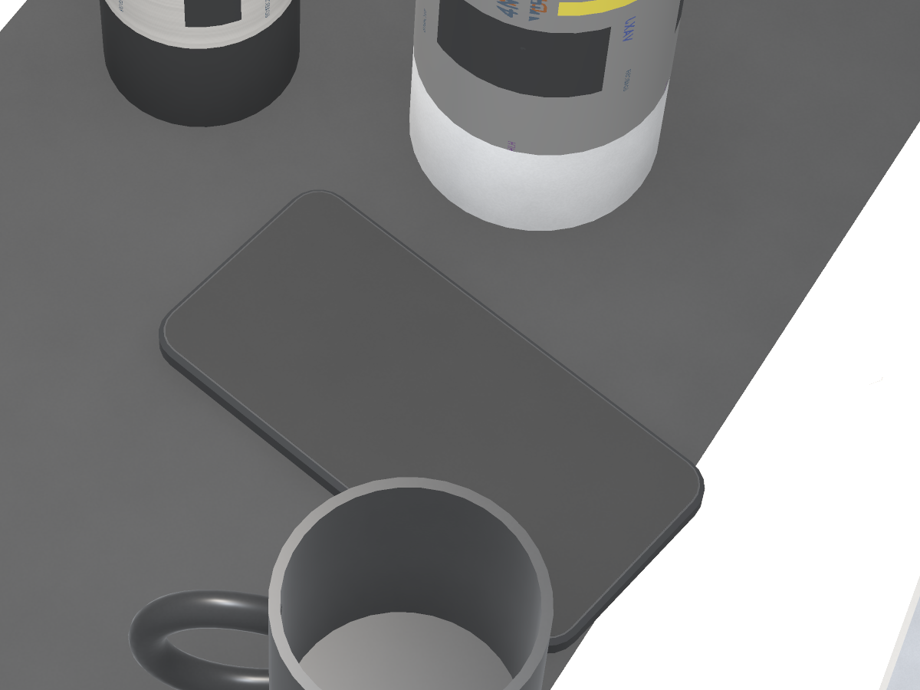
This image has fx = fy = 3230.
Prompt: How distant is the phone @ 428,396 from pixel 798,402?
Response: I get 10.8 centimeters.

Prompt: Between the mug @ 376,601 and pixel 5,210, what's the distance?
Response: About 17.3 centimeters, straight-line.

Prompt: From the camera, how far is the phone @ 428,396?
Response: Somewhere near 91.9 centimeters.

Prompt: How far is pixel 897,463 from where the picture was taken?
Response: Roughly 92.5 centimeters from the viewpoint.

Prompt: camera to pixel 317,448 distance pls
Response: Depth: 90.9 centimeters.

